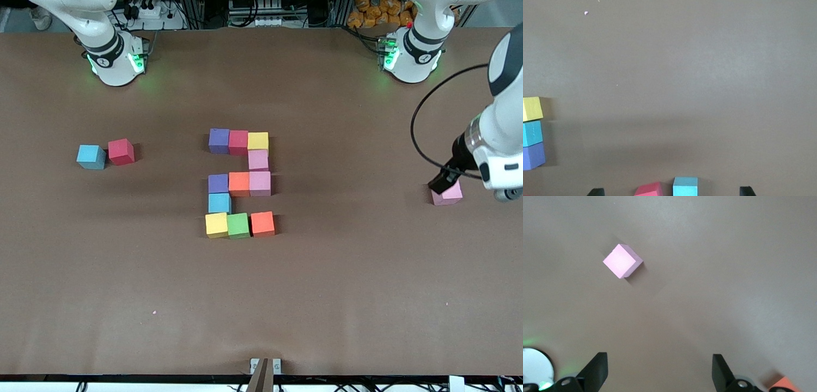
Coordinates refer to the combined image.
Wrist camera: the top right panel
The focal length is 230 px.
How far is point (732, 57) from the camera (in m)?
0.591
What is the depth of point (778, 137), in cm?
60.5
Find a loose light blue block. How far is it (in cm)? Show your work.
Pixel: (685, 192)
Endpoints: (672, 192), (697, 192)
Size in the image = 697 - 672 = 25 px
True size ≈ 6.2 cm
Depth = focal length * true size / size in the image = 230 * 6.2 / 25 = 57.0 cm
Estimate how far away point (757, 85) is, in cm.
59.5
